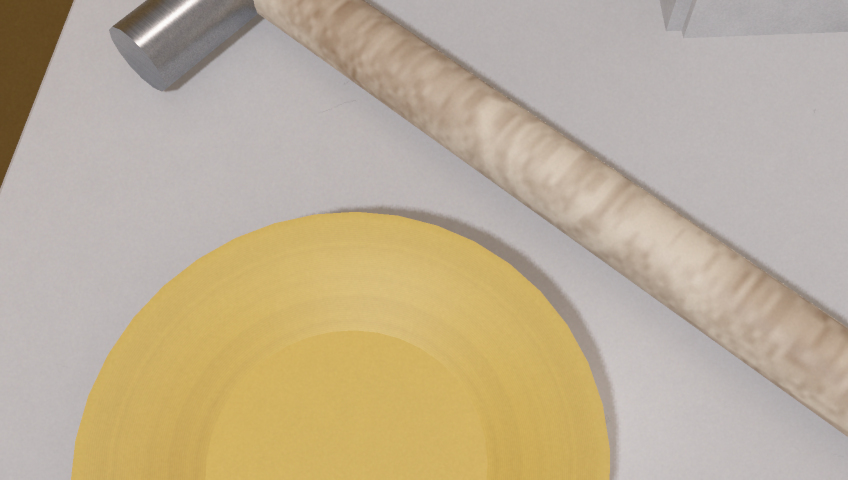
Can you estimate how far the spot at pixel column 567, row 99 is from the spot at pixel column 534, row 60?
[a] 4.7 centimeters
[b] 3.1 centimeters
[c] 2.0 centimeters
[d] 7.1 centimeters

[c]

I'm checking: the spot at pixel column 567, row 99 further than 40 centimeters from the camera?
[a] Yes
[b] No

[b]

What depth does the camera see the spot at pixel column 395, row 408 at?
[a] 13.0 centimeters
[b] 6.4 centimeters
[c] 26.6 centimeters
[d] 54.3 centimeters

[c]

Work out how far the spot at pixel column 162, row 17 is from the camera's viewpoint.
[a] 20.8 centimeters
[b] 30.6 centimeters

[b]

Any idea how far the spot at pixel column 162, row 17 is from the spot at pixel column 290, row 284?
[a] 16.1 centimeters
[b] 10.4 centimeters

[b]

